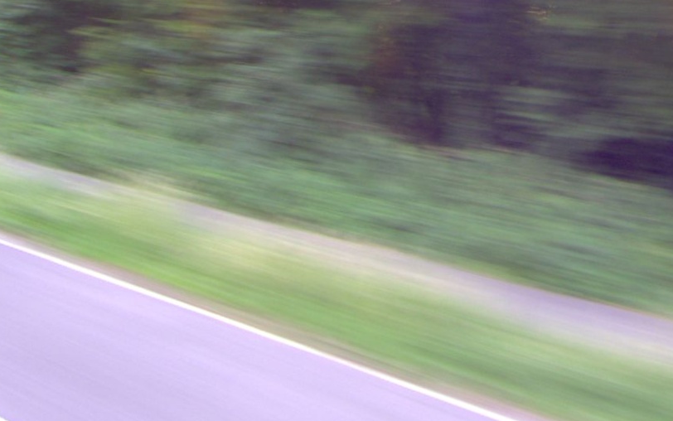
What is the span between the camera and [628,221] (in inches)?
382

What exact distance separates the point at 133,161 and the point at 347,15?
4.12 m

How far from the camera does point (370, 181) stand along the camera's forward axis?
11454 mm

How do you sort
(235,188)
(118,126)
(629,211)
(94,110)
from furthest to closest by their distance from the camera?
(94,110) → (118,126) → (235,188) → (629,211)

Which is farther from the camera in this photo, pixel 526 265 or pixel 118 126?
pixel 118 126

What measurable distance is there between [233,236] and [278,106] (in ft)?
19.8

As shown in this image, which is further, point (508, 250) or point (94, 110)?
point (94, 110)

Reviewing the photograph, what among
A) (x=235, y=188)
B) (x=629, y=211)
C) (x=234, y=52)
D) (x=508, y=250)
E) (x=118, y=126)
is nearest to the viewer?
(x=508, y=250)

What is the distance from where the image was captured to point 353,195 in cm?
1141

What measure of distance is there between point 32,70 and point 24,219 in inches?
499

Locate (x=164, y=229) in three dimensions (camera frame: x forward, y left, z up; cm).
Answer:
(747, 142, -13)

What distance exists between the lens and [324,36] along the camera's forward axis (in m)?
13.6

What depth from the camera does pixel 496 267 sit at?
905 cm

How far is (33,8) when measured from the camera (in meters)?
20.0

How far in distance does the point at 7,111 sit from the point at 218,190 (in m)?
7.20

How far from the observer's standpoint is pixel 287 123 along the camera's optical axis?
1229 cm

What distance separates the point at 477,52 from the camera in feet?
43.7

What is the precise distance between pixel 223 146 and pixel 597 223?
5459mm

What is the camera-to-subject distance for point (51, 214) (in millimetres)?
8801

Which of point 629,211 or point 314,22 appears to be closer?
point 629,211

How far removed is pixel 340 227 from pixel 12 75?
11756 millimetres

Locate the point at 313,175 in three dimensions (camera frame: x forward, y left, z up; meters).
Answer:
(12.14, 0.29, 0.50)

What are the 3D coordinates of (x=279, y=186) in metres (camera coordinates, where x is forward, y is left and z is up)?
(11.01, 0.69, 0.31)
